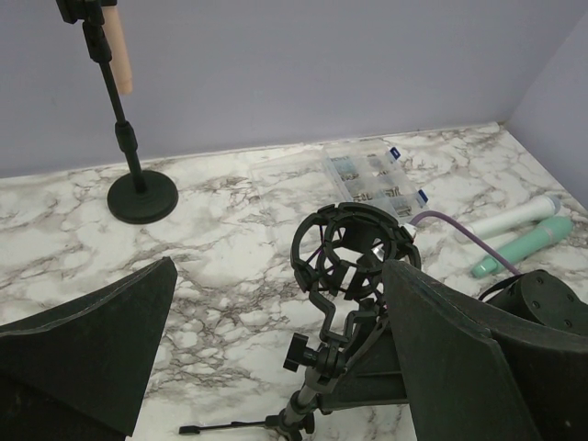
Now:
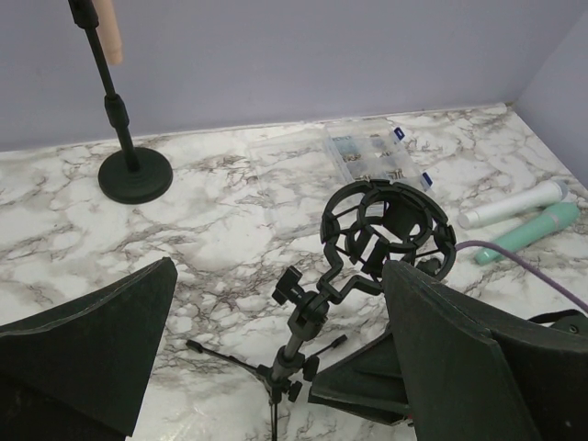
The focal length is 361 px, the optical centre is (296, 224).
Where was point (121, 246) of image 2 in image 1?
[129, 265]
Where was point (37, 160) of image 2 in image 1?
[49, 184]
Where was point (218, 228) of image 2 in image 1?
[221, 246]
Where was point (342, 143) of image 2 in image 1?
[340, 163]
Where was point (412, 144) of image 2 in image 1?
[408, 163]
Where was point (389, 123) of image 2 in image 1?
[385, 143]
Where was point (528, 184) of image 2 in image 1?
[522, 199]
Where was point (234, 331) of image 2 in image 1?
[238, 345]
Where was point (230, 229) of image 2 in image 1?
[233, 247]
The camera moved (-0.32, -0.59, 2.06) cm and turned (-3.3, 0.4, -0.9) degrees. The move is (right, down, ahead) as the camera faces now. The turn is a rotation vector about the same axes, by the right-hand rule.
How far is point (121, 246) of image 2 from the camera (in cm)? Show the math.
Match in image 1: (129, 265)
Lens distortion: small
Without the rotation = (129, 265) rotated by (3.3, -0.4, 0.9) degrees = (126, 242)
Disparity in x = 126 − 121 = 5 px, too small to triangulate
Depth by eye ≈ 50.1 cm
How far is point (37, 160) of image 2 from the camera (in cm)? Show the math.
Match in image 1: (49, 184)
Lens distortion: small
Without the rotation = (49, 184) rotated by (3.3, -0.4, 0.9) degrees = (44, 159)
Disparity in x = 44 − 37 = 7 px, too small to triangulate
Depth by eye ≈ 56.2 cm
